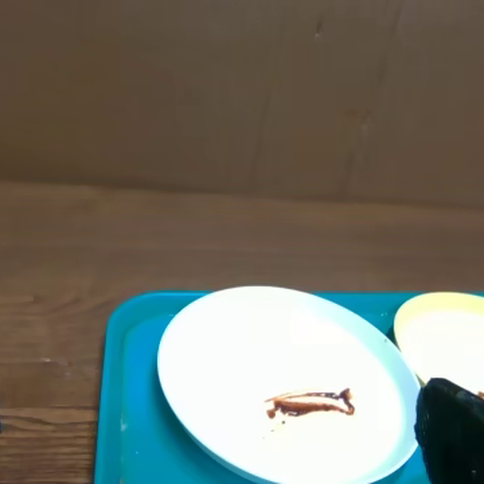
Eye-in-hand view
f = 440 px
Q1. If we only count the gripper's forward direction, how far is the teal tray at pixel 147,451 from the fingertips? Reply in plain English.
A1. That'd be 11.1 cm.

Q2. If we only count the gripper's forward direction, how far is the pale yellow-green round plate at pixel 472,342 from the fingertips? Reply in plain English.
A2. That'd be 23.7 cm.

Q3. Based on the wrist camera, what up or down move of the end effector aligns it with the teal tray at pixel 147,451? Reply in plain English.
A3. Target offset 15.7 cm down.

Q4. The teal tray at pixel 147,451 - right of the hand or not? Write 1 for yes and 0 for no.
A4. 0

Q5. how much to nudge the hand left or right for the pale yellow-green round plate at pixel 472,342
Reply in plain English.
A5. Just about 23.6 cm right.

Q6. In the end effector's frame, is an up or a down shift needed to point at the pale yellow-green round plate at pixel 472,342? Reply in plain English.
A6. Go down.

